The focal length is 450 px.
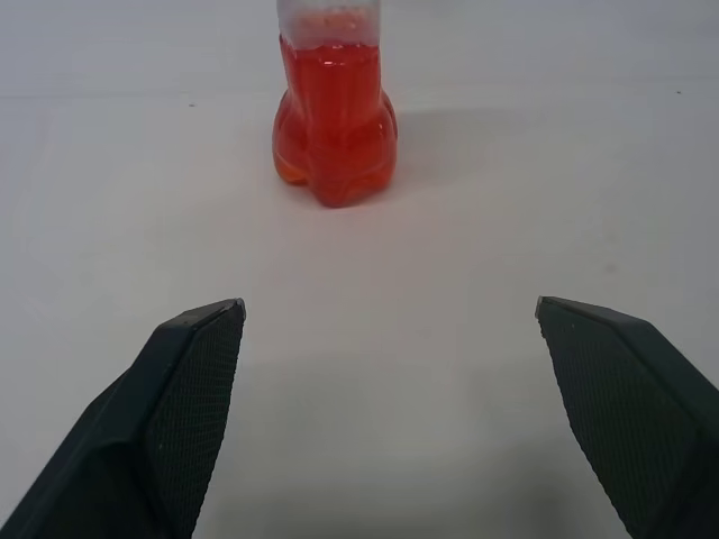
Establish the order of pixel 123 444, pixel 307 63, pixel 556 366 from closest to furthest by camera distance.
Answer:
pixel 123 444
pixel 556 366
pixel 307 63

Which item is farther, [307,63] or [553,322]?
[307,63]

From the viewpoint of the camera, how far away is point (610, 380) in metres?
0.075

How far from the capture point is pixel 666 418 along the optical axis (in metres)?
0.063

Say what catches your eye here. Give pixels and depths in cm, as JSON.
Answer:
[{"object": "drink", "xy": [333, 124], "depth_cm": 17.6}]

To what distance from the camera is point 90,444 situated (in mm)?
58

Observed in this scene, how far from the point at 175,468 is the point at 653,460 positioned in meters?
0.071

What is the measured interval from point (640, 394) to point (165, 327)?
7.8 cm

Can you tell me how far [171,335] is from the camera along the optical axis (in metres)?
0.074

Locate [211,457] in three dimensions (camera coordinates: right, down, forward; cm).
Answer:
(-2.7, 3.4, 8.0)

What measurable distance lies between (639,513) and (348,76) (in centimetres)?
15.3

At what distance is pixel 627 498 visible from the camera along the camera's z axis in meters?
0.070

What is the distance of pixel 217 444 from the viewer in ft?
0.273

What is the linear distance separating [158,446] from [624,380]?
0.237ft

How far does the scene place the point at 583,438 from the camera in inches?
3.25

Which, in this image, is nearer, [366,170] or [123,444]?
[123,444]

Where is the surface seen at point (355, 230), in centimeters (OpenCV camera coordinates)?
(-0.2, -1.9, 20.3)

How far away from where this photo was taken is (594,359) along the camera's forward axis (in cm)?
8.0
